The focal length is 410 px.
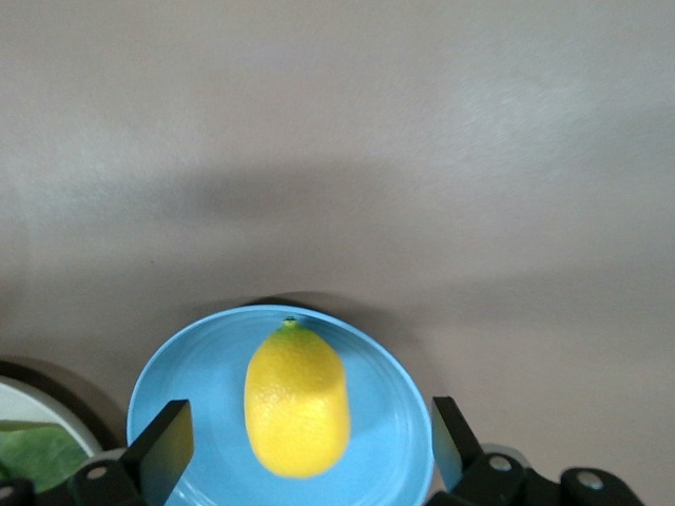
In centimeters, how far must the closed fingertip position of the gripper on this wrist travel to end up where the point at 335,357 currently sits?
7.6

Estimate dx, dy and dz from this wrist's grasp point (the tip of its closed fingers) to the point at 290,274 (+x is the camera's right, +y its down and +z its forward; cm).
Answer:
(-2.1, -4.7, 9.8)

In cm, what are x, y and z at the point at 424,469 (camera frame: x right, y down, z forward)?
(5.4, 13.8, 25.9)

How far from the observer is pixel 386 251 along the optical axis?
0.25 meters

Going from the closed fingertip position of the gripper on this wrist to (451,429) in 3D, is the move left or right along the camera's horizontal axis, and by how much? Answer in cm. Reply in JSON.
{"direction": "right", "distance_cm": 4.5}

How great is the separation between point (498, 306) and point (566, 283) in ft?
0.14

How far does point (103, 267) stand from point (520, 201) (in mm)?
269

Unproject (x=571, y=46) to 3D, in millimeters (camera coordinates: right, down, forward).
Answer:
(126, -114, 221)

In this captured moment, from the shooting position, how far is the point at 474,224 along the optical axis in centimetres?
24.6

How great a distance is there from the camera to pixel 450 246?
0.25m

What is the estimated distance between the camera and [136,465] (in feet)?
0.37

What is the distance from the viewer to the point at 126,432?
0.30m

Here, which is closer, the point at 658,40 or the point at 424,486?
the point at 658,40

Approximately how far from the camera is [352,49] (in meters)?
0.23

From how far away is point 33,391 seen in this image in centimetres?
28.0

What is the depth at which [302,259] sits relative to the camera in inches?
10.21

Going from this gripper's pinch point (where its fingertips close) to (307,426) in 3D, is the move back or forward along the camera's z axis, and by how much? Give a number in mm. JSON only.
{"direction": "forward", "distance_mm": 51}

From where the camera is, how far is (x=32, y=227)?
26.8cm

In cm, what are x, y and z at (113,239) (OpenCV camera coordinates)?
(-14.8, -1.0, 26.5)

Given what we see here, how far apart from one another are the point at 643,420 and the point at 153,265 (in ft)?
1.11

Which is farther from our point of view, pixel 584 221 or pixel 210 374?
pixel 210 374

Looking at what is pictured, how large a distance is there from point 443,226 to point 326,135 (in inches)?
3.50

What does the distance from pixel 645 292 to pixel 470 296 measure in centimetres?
10.6

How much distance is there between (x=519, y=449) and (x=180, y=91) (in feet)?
1.05
